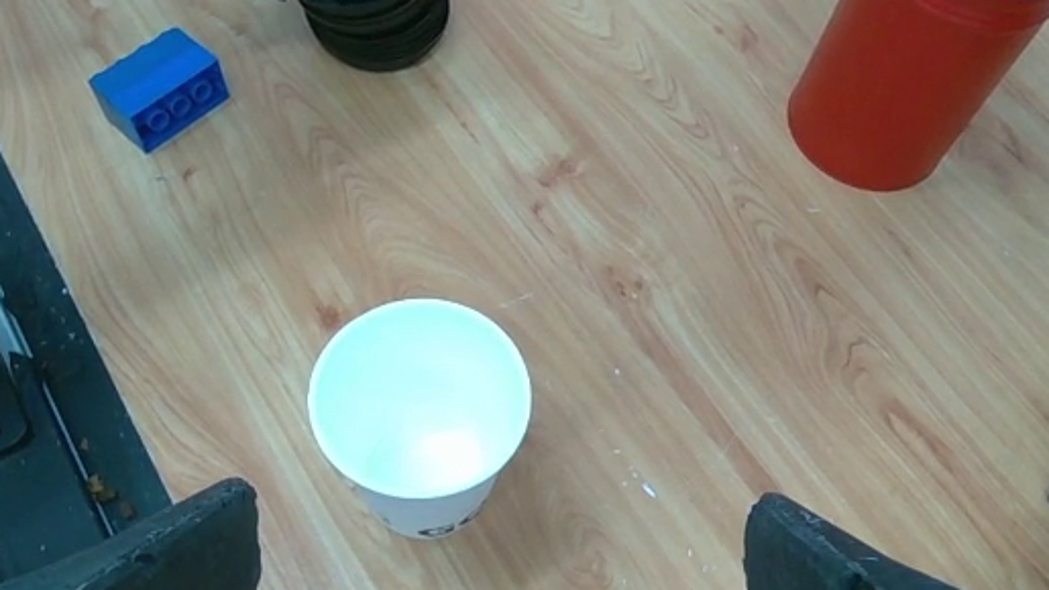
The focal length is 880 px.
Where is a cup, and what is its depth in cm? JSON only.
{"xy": [923, 39], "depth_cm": 45.6}
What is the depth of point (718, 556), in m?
0.450
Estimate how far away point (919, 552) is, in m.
0.461
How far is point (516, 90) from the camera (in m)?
0.567
